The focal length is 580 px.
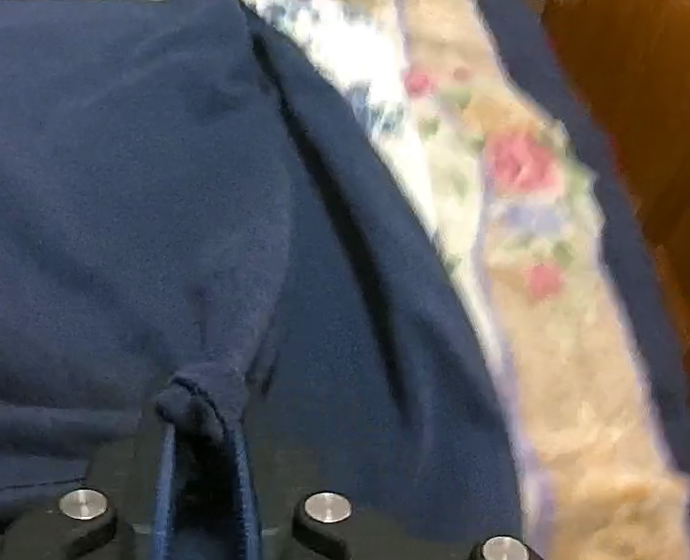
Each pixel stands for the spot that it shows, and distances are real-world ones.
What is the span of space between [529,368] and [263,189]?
1.295 ft

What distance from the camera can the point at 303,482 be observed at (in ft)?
0.284

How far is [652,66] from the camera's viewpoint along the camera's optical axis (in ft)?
4.031

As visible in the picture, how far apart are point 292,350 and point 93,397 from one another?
1.95 inches

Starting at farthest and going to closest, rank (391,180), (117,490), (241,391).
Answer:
(391,180)
(241,391)
(117,490)

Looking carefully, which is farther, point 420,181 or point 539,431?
point 539,431

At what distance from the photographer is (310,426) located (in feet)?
0.429

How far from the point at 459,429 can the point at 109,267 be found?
0.325ft

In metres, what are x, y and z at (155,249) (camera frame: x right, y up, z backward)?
(-0.052, 0.008, -0.152)

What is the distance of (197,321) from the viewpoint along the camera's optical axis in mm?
140

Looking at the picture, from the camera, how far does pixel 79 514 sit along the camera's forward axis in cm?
6.9

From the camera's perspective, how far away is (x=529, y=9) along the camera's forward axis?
1096 mm

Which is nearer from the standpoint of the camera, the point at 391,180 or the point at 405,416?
the point at 405,416

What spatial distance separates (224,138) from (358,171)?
46 mm

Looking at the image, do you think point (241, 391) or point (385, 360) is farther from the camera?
point (385, 360)

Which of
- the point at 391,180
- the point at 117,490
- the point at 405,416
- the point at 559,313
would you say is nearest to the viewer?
the point at 117,490

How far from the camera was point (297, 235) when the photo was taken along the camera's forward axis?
0.163m

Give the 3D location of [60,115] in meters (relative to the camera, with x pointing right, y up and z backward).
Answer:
(-0.097, 0.057, -0.177)

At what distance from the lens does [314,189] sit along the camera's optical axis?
0.175m

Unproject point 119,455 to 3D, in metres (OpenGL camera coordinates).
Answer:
(-0.035, -0.029, -0.086)

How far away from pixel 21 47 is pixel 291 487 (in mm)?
215

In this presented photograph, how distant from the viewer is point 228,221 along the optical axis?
0.160 metres

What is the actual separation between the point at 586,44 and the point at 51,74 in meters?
1.741
